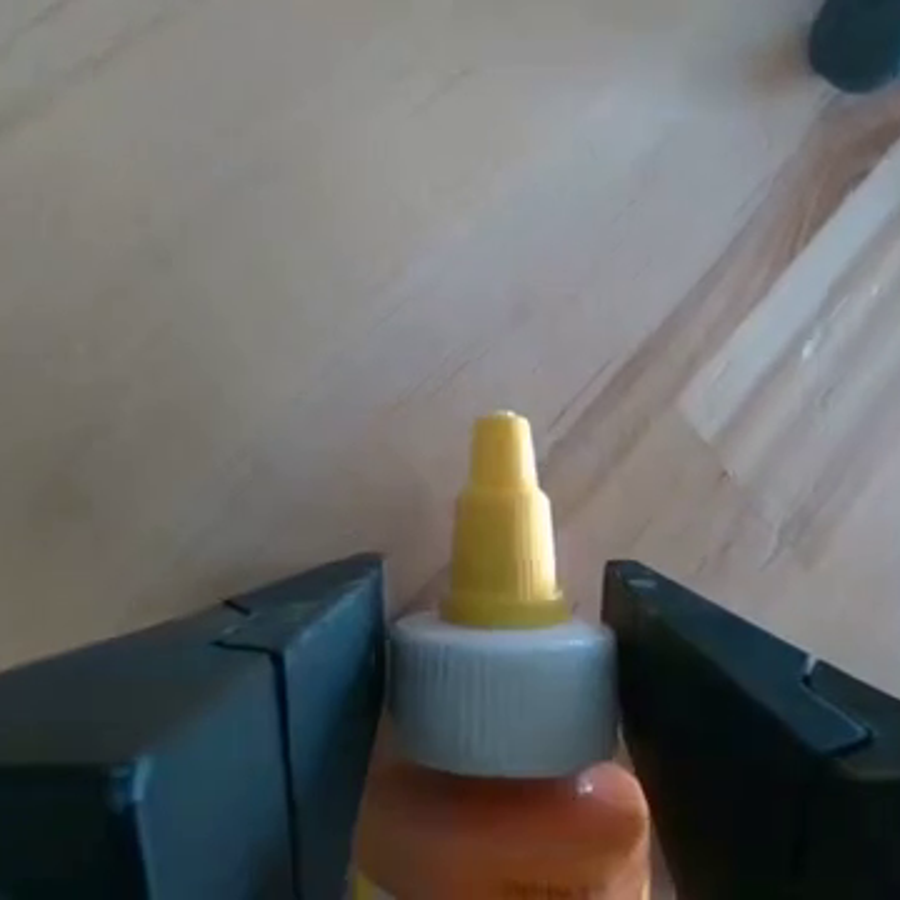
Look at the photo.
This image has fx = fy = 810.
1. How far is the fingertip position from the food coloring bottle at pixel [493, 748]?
3 cm.
